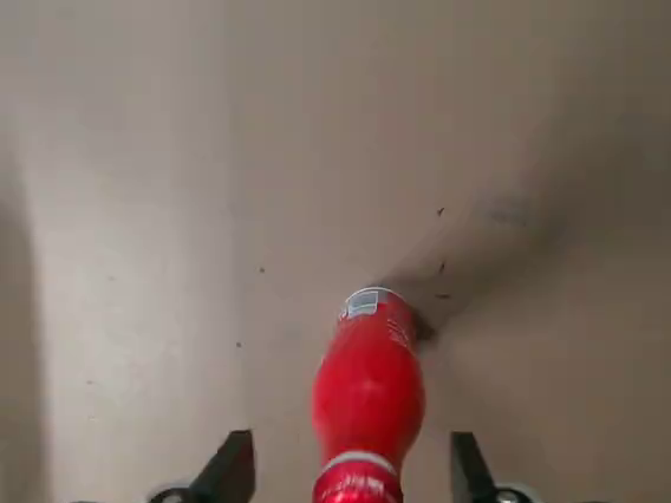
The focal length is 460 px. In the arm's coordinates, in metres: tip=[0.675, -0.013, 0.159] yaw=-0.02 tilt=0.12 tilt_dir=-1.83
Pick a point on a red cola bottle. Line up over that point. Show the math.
Red cola bottle: at (367, 403)
Where the gripper would land: (354, 445)
Gap right in the picture: about 0.004 m
Gap up in the picture: about 0.007 m
Picture right, in the arm's axes = (cos(yaw), sin(yaw)) = (cos(-0.02), sin(-0.02)) = (1.000, -0.020)
Picture up, in the arm's axes = (-sin(yaw), cos(yaw)) = (0.020, 1.000)
Move = gap right * picture right + gap up * picture up = 0.004 * (1.000, -0.020) + 0.007 * (0.020, 1.000) = (0.004, 0.007) m
New position = tip + move = (0.675, -0.013) + (0.004, 0.007) = (0.679, -0.006) m
Length of the move = sqrt(0.004^2 + 0.007^2) = 0.008 m
Lined up already (within 0.02 m)? 0.008 < 0.02, so yes
